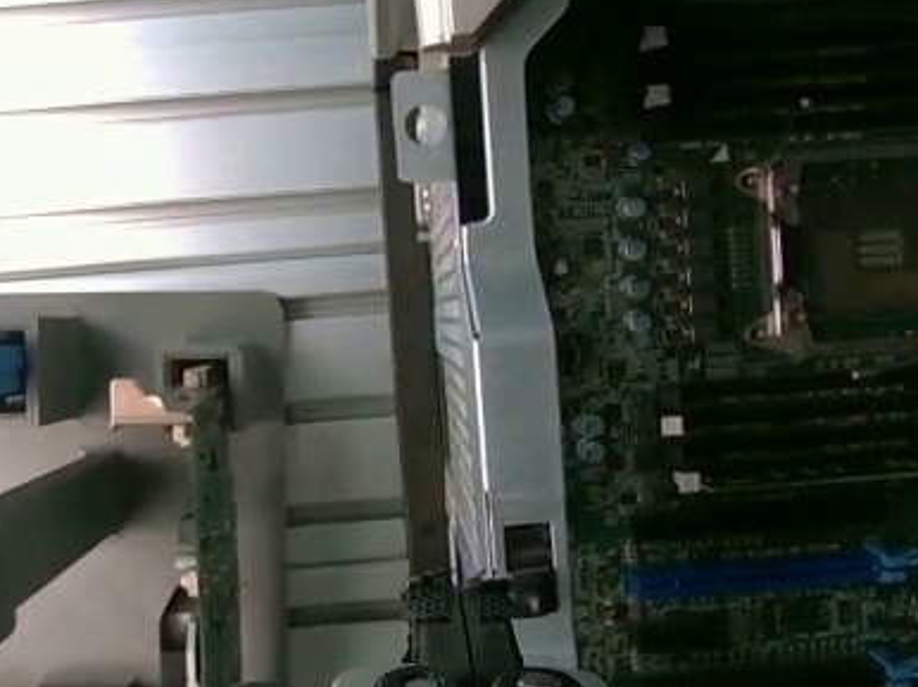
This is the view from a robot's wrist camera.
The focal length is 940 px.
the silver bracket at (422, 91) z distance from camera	20 centimetres.
